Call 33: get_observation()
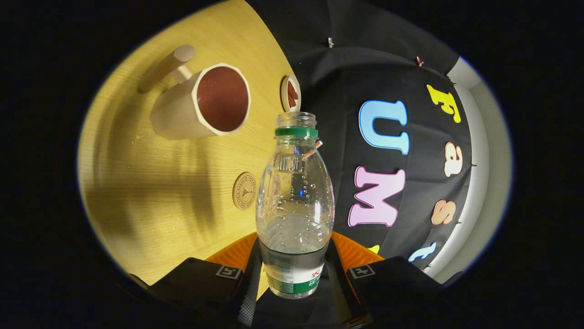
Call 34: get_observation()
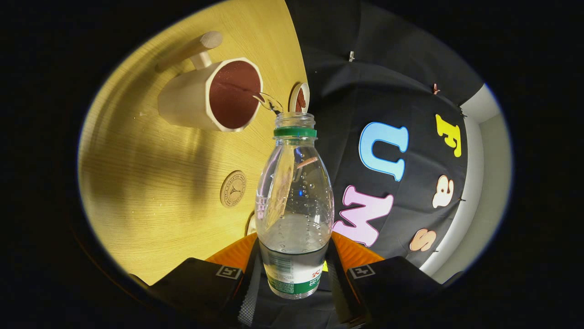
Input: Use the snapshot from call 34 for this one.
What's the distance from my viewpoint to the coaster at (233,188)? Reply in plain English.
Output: Approximately 30.1 centimeters.
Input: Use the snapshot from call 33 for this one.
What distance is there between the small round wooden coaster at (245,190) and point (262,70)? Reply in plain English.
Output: Straight line: 44.5 centimeters.
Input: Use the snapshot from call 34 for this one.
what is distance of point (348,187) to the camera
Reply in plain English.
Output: Maybe 69.6 centimeters.
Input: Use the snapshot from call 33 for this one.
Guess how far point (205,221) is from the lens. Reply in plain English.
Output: Around 20.0 centimeters.
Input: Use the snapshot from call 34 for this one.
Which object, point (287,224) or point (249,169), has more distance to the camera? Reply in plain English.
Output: The more distant is point (249,169).
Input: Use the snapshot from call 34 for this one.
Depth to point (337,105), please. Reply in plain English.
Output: Roughly 76.2 centimeters from the viewpoint.
